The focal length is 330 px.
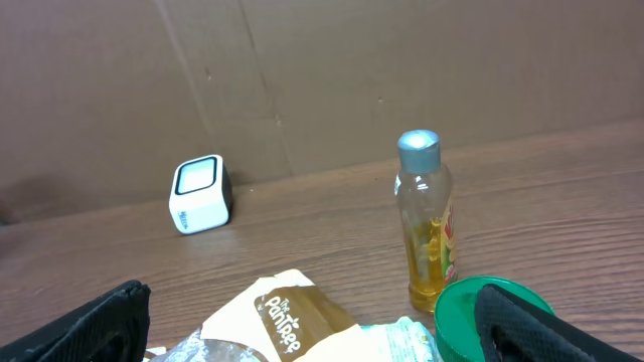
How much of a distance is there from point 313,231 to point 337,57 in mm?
295

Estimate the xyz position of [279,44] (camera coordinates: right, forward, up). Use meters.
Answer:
(-0.068, 0.551, 0.229)

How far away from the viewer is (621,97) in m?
0.519

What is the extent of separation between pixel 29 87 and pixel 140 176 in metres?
0.269

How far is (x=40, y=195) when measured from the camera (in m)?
0.777

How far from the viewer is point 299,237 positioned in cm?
45.5

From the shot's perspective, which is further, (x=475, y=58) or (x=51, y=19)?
(x=51, y=19)

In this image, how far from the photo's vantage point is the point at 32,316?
1.439ft

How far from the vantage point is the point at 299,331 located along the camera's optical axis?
0.848 ft

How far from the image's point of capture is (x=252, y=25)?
0.542 metres

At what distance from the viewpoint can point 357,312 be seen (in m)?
0.317

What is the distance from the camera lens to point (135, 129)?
2.171 ft

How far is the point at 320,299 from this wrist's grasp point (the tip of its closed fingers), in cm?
21.0

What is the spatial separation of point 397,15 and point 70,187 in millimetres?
793

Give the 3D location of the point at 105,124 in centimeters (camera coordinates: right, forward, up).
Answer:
(-44.1, 66.7, 11.4)

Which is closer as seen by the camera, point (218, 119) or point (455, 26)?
point (455, 26)

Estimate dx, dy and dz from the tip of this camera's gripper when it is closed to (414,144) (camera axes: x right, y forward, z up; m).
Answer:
(0.071, 0.150, 0.061)

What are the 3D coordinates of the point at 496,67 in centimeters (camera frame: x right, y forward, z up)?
(28.7, 52.4, 18.1)

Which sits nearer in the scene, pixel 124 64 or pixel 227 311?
pixel 227 311

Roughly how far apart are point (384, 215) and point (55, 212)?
2.670 feet

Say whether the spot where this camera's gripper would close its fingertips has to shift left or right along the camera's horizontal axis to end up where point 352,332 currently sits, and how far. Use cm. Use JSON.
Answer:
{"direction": "right", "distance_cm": 2.6}

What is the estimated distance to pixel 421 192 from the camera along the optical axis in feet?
0.825

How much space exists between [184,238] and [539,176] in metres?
0.541

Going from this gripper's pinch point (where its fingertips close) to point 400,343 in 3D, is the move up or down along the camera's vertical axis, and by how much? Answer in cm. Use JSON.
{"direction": "down", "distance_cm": 8.9}

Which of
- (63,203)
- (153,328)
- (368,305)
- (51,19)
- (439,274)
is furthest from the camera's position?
(63,203)

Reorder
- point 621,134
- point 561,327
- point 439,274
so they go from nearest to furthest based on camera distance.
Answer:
point 561,327
point 439,274
point 621,134

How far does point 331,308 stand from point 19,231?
85.0 centimetres
